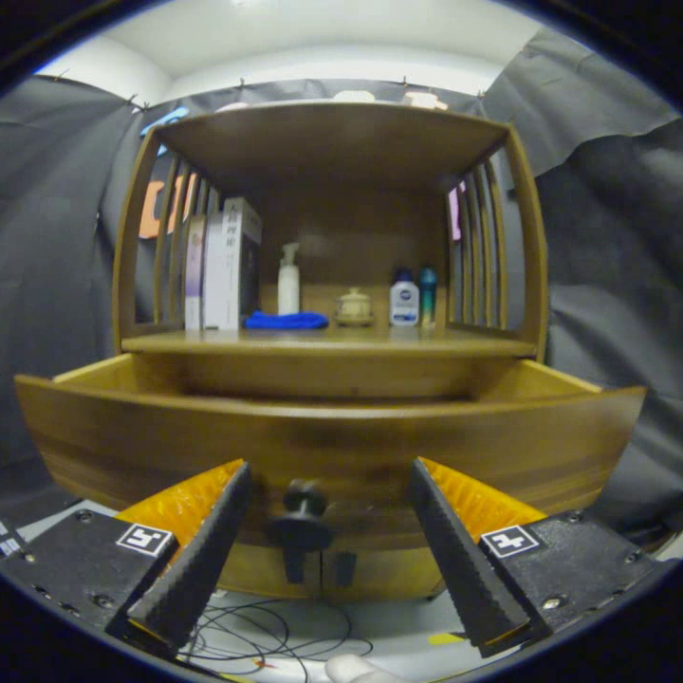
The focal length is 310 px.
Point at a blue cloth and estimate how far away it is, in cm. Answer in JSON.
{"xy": [286, 322], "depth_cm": 53.1}
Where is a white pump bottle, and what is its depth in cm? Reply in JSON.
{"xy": [288, 280], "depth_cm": 61.7}
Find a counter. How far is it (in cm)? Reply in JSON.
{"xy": [328, 341], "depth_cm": 35.7}
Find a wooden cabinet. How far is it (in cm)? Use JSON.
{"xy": [328, 237], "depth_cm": 64.8}
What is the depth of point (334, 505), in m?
0.158
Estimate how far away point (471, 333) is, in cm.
50.2
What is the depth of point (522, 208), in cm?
31.6
